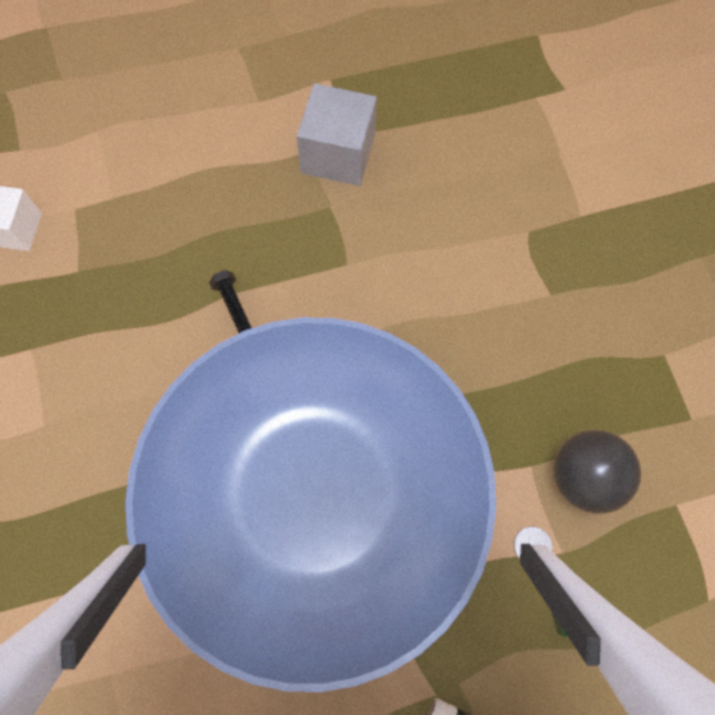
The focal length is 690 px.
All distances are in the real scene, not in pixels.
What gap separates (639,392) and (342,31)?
28.5cm

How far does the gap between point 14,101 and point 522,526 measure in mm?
384

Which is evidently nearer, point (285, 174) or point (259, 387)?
point (259, 387)

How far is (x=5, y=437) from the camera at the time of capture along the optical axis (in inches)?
13.89

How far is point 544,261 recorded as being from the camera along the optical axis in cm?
38.7

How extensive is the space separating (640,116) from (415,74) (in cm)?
13.9

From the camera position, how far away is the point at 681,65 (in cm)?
43.1

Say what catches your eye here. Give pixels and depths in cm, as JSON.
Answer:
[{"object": "coin", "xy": [533, 538], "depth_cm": 33.7}, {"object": "cube", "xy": [336, 134], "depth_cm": 37.0}, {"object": "bolt", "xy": [230, 298], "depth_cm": 36.8}, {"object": "ball", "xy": [596, 471], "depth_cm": 31.1}, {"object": "bowl", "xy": [312, 504], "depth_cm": 33.9}]

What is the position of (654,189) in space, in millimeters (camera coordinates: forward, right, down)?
(402, 174, -98)

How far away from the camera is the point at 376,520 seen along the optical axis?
33.7 cm

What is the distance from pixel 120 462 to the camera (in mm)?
349

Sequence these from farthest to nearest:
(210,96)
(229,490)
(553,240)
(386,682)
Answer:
(210,96)
(553,240)
(229,490)
(386,682)

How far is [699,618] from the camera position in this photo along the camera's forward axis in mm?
328

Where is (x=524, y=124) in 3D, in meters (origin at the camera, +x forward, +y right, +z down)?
(0.416, 0.101, -0.141)

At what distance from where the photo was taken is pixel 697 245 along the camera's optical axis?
39.1 cm

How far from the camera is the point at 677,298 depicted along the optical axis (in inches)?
14.97

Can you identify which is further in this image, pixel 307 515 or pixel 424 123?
pixel 424 123

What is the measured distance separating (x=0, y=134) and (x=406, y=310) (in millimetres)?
265
